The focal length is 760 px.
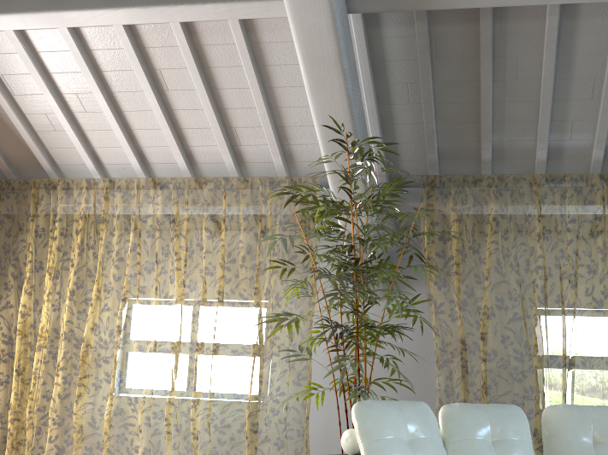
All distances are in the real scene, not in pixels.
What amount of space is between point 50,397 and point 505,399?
30.1ft

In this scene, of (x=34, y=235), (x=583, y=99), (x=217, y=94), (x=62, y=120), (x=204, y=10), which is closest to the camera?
(x=204, y=10)

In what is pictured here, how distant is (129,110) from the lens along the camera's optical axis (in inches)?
248

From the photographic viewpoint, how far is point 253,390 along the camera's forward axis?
1945 cm

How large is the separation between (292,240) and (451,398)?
7648 millimetres

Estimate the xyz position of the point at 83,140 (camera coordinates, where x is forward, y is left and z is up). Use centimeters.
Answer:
(664, 187, 74)

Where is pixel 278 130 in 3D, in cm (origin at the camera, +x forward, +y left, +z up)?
(619, 20, 78)

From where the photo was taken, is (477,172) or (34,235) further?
(34,235)

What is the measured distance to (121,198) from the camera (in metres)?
15.4

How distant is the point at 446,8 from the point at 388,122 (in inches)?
52.5

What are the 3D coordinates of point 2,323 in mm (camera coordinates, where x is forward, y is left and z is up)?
(16128, 6228, -2017)

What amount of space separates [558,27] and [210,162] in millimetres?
3077

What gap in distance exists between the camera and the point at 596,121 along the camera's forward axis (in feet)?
18.3

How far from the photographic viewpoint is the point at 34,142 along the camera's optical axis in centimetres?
671

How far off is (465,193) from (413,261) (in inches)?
226

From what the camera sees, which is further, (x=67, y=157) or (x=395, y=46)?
(x=67, y=157)

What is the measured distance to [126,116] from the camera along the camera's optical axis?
20.8 feet

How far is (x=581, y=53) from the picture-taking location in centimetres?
513

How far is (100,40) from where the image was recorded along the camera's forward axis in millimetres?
5760

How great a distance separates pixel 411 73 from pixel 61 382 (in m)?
11.9

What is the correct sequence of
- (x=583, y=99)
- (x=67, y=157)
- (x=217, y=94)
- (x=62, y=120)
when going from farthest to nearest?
(x=67, y=157), (x=62, y=120), (x=217, y=94), (x=583, y=99)

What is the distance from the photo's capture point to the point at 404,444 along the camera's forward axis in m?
3.53

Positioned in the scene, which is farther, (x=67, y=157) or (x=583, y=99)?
(x=67, y=157)
